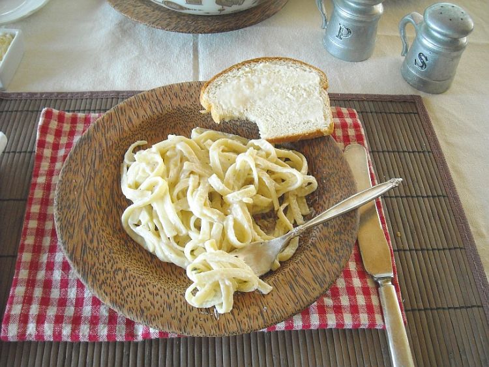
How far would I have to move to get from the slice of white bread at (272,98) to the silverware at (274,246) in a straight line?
Roughly 16.9 centimetres.
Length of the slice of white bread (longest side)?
Roughly 13.1 centimetres at its longest.
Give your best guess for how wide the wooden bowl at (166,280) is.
Just about 25.2 centimetres.
